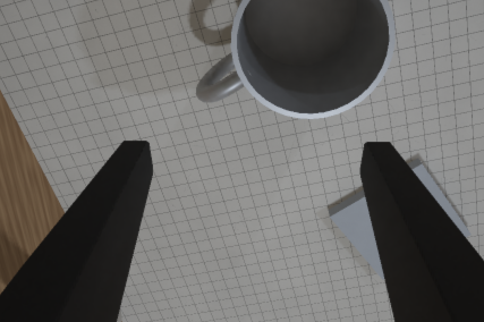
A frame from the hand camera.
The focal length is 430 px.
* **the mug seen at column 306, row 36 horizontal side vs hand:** right
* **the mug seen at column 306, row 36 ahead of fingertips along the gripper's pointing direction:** 7.0 inches
